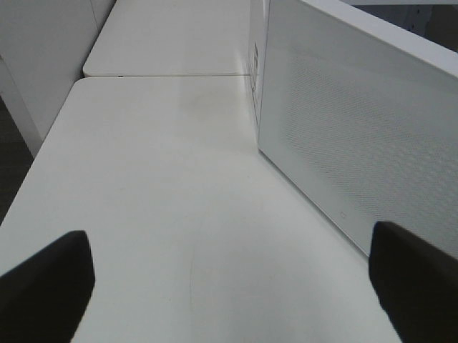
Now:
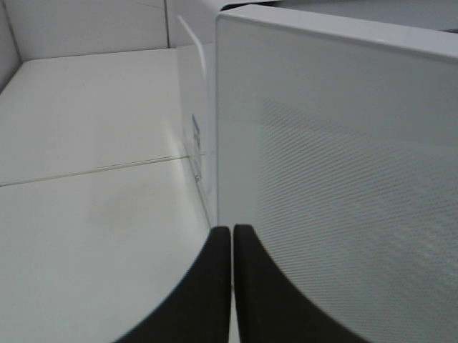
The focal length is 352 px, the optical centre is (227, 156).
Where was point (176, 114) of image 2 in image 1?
[246, 39]
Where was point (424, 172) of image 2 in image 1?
[360, 85]
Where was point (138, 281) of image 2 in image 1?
[207, 146]
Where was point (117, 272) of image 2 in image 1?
[194, 140]
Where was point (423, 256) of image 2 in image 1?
[357, 131]
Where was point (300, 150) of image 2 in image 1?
[308, 70]
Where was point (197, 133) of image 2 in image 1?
[256, 56]
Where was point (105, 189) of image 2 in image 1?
[189, 89]
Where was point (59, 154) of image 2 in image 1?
[158, 61]
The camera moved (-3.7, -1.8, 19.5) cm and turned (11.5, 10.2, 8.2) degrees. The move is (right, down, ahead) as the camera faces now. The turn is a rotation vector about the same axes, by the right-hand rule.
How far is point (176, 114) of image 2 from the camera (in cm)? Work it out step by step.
In image 1: (246, 39)
Lens distortion: small
Corrected for the turn = (246, 39) rotated by (-11.5, -10.2, -8.2) degrees = (172, 116)
Shift in x = 172 − 176 = -4 px, too small to triangulate
Depth by eye ≈ 70.4 cm
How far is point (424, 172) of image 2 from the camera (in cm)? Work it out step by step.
In image 1: (360, 85)
Lens distortion: small
Corrected for the turn = (360, 85) rotated by (-11.5, -10.2, -8.2) degrees = (284, 146)
Shift in x = 284 − 424 = -140 px
Pixels from centre = 284 − 227 = 57 px
Depth = (focal length × move right − pixels from centre × move ahead) / shift = (352 × (-3.7) − 57 × 19.5) / (-140) = (-1302.4 − 1111.5) / (-140) = -2413.9 / (-140) = 17.2 cm
